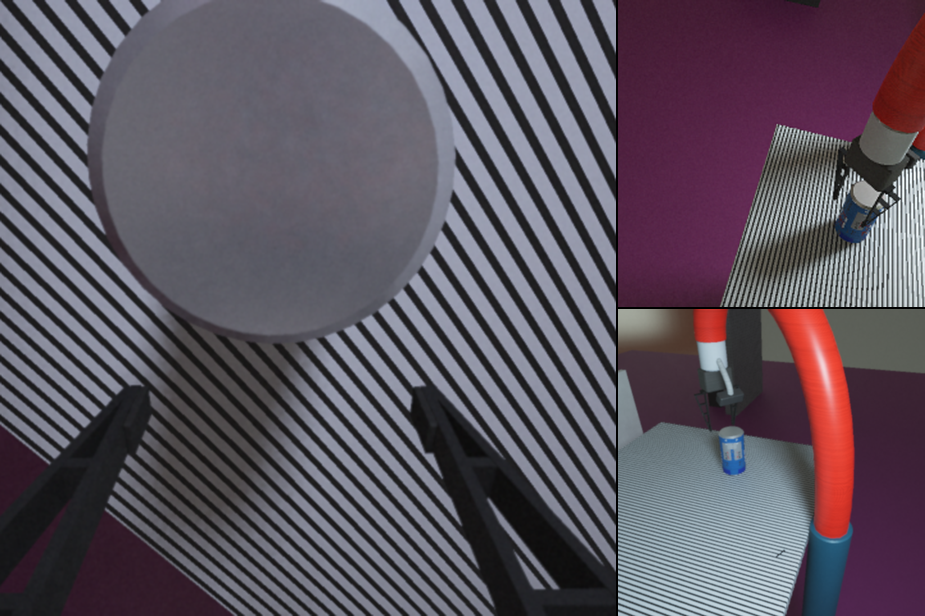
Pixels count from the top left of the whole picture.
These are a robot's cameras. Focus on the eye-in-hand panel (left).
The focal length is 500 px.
Where along the depth axis is the can at (271,162), counting from the camera? In centimetres, please. Use a full sentence.

The distance between the lens and the can at (271,162) is 8.5 cm.

At what distance from the camera does point (543,3) appear? In centimetres, please. Use a full sentence.

The distance between the lens and point (543,3) is 18.3 cm.

Could you estimate how far point (356,328) is from the camera? In centimetres, please. Use a full sentence.

The distance from the camera to point (356,328) is 23.4 cm.

Is point (267,599) farther from the camera than point (145,294)? Yes or no?

Yes.

So how far is point (267,599) from point (318,430)? In centimetres, please. Use a full sentence.

The vector from point (267,599) to point (318,430) has a length of 13.3 cm.

How far from the camera would you say point (318,430) is? In centimetres, please. Use a full sentence.

The image puts point (318,430) at a depth of 25.8 cm.

Camera-to-point (552,423) range? In centimetres, please. Use a full sentence.

From the lens, point (552,423) is about 26.0 cm away.

